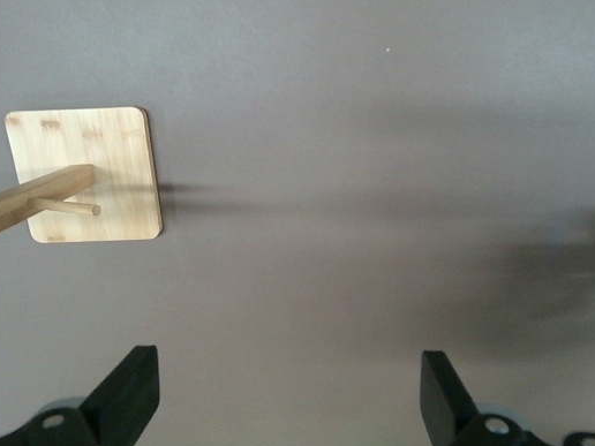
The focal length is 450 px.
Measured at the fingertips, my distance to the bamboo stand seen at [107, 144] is 17.4 inches.
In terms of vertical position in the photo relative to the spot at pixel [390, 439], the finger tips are further up.
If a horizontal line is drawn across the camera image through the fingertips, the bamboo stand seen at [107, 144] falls above it.
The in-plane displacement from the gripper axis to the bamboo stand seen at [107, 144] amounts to 9.2 inches left and 4.0 inches up.
